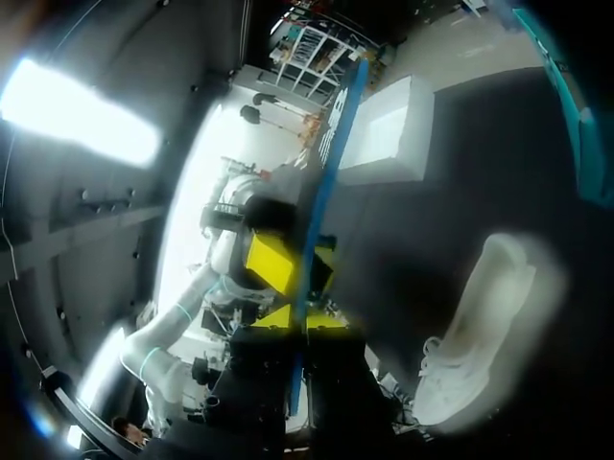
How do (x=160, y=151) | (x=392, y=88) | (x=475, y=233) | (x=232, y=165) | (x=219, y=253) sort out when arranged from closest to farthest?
(x=475, y=233), (x=219, y=253), (x=392, y=88), (x=232, y=165), (x=160, y=151)

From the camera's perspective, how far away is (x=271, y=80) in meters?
4.034

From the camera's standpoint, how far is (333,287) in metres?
0.618

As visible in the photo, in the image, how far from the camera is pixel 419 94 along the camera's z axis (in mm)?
363

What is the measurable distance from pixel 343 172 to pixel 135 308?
5.595 metres

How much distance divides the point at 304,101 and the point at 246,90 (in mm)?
1503

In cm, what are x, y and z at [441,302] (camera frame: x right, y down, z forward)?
(24.3, 12.1, 27.4)

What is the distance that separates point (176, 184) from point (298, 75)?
380.4cm

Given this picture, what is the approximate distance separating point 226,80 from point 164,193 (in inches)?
123.10

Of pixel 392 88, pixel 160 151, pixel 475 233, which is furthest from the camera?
pixel 160 151

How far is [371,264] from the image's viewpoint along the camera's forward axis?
0.490 m

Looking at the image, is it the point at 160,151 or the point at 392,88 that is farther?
the point at 160,151

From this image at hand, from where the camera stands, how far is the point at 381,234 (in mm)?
491

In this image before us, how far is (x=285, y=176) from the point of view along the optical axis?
6.708 feet

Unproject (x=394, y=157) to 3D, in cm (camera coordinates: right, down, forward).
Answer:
(19.6, -15.7, 37.3)

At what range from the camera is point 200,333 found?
14.144 feet

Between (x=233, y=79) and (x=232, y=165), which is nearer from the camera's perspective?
(x=232, y=165)

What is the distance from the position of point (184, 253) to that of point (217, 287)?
13.588 ft

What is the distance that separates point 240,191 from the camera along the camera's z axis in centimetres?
27.0

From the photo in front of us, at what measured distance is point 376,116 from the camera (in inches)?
18.98

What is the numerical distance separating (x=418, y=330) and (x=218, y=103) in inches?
206.67

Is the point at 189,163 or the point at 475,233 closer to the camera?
the point at 475,233

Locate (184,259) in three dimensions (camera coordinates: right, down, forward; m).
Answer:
(-2.656, 0.612, 4.062)
